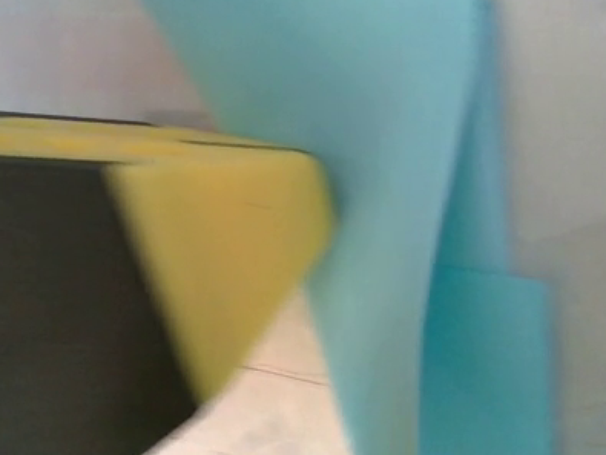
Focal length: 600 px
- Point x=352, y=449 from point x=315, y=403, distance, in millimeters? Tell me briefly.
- About 11 millimeters, straight-line.
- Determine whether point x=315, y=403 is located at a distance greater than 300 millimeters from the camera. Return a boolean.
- false
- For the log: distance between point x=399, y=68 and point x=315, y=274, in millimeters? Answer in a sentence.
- I get 40 millimeters.
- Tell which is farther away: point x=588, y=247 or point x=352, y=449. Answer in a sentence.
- The more distant is point x=352, y=449.
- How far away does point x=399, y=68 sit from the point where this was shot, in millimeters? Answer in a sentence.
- It's roughly 94 millimeters from the lens.
